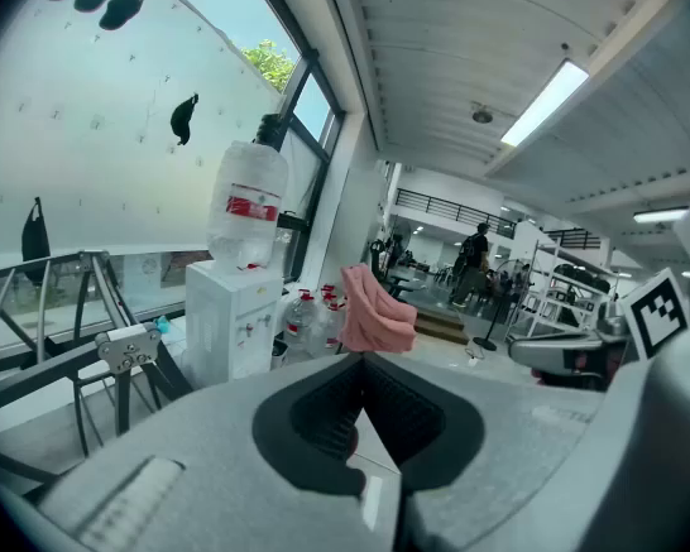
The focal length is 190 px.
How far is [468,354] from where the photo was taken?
219.3 cm

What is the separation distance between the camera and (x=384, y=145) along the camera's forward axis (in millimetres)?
2876

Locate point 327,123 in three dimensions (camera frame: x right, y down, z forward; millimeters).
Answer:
(-234, -1806, 1866)

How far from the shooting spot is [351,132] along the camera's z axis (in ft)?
6.224

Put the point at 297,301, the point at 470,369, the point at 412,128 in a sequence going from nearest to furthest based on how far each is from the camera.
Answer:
1. the point at 297,301
2. the point at 470,369
3. the point at 412,128

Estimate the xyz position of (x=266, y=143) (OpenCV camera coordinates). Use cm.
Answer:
(-31.0, -49.7, 60.6)

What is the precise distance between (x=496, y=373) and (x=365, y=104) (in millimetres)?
3590

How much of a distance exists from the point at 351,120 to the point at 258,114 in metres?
1.345

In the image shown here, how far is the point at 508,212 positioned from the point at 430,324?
4469 mm

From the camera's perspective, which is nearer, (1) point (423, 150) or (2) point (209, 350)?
(2) point (209, 350)

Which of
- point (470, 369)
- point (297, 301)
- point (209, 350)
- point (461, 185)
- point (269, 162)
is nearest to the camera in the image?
point (269, 162)

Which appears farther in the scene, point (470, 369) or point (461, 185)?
point (461, 185)

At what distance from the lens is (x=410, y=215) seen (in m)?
5.081

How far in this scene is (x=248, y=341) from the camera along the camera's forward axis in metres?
0.752

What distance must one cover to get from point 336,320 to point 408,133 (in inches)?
112.01

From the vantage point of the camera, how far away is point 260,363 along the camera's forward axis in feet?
2.649

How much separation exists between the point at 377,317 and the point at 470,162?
3.111 metres

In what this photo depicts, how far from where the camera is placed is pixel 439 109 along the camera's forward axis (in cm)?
162.1

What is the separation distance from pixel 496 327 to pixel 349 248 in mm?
3065

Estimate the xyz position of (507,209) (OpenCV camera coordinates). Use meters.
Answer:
(4.665, -1.872, 4.190)

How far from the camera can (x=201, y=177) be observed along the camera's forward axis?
2.890 ft

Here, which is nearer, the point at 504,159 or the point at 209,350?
the point at 209,350

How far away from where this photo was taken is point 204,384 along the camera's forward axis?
28.00 inches
